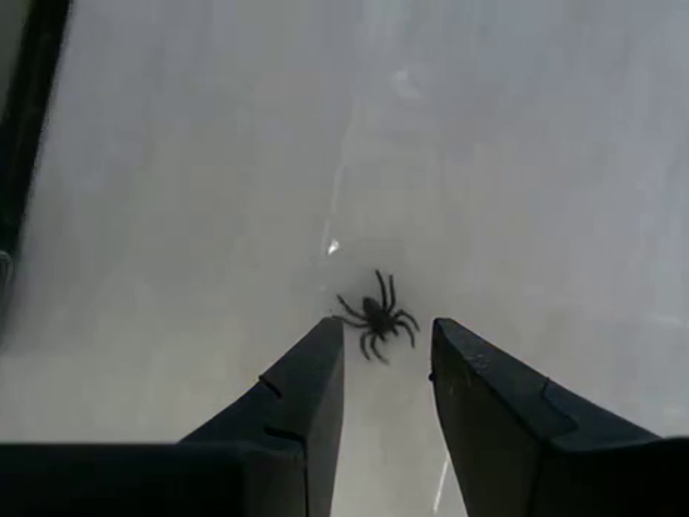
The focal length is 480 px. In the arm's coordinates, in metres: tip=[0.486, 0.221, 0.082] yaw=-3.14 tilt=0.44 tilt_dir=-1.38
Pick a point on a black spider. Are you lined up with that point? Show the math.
Black spider: at (380, 317)
Where the gripper would land: (400, 330)
Gap right in the picture ≈ -0.008 m
Gap up in the picture ≈ 0.005 m
Picture right, in the arm's axes = (cos(yaw), sin(yaw)) = (cos(-3.14), sin(-3.14)) = (-1.000, -0.002)
Picture up, in the arm's axes = (-sin(yaw), cos(yaw)) = (0.002, -1.000)
Move = gap right · picture right + gap up · picture up = -0.008 · (-1.000, -0.002) + 0.005 · (0.002, -1.000) = (0.008, -0.005) m
Target = tip + move = (0.486, 0.221) + (0.008, -0.005) = (0.494, 0.216) m
Length of the move = √(0.008² + (-0.005)²) = 0.009 m
Lined up (within 0.02 m)? 0.009 < 0.02, so yes
